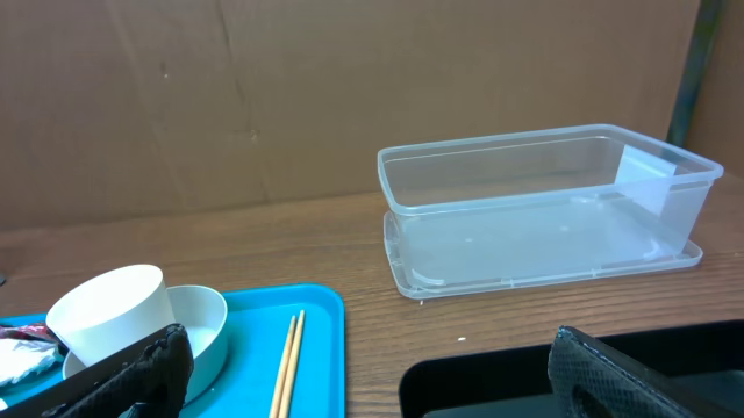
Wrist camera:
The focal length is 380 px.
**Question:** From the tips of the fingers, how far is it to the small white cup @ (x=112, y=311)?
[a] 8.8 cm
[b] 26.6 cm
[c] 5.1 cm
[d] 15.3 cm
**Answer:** [b]

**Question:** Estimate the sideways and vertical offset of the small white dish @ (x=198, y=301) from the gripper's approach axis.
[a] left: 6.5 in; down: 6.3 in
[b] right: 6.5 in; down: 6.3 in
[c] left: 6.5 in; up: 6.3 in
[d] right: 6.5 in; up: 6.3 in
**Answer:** [a]

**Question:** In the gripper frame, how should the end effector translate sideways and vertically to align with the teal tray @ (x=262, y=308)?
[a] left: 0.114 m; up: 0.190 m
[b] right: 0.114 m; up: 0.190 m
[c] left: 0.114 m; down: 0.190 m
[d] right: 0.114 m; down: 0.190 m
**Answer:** [c]

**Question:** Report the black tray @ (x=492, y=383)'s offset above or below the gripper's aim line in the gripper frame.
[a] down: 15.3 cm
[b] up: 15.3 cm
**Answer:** [a]

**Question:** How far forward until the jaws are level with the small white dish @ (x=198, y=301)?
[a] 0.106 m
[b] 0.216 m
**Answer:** [b]

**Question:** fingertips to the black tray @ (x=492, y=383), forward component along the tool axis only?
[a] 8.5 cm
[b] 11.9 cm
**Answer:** [b]

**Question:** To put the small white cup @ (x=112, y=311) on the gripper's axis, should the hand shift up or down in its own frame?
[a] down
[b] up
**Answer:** [a]

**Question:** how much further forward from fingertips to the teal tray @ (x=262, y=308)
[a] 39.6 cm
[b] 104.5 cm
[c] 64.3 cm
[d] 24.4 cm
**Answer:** [d]

